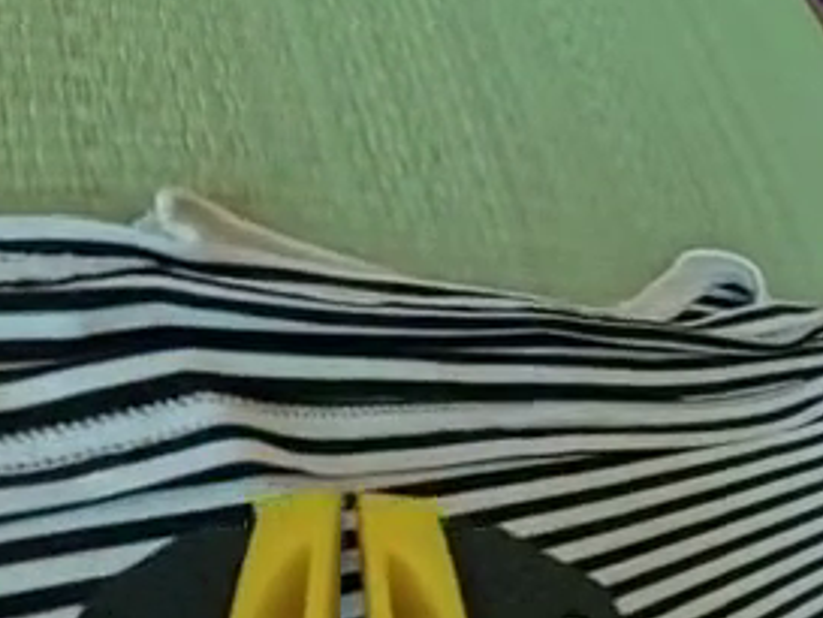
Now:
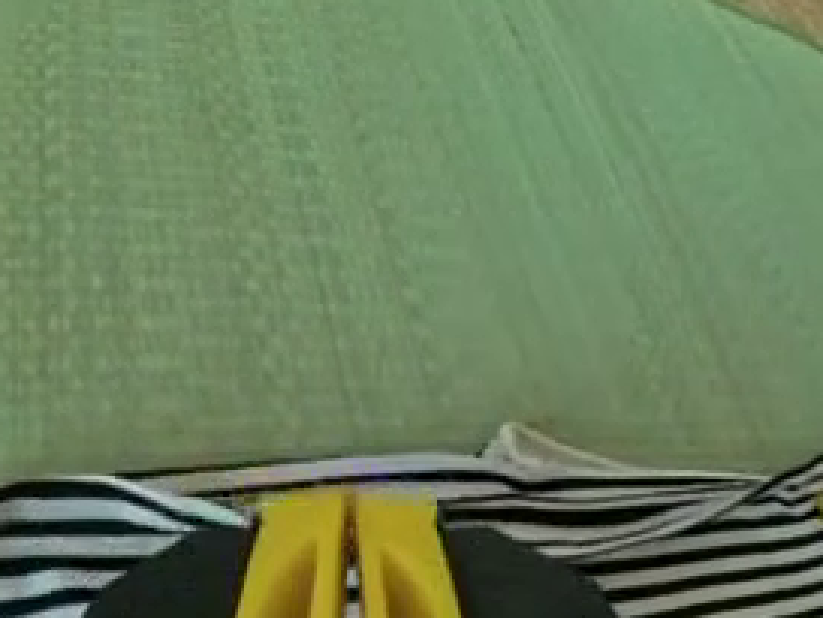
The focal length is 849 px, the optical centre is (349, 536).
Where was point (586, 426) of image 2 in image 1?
[301, 204]
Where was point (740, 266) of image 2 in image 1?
[531, 50]
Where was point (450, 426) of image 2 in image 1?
[101, 194]
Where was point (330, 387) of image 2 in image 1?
out of view
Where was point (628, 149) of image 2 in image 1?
out of view
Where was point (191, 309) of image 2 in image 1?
out of view
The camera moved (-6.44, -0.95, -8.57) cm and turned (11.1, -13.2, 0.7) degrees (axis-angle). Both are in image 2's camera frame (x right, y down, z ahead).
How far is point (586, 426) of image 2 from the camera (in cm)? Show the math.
Match in image 1: (301, 204)
Lens distortion: too large to triangulate
Depth ~ 41.1 cm
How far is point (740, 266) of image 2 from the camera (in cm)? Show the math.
Match in image 1: (531, 50)
Lens distortion: too large to triangulate
Depth ~ 53.3 cm
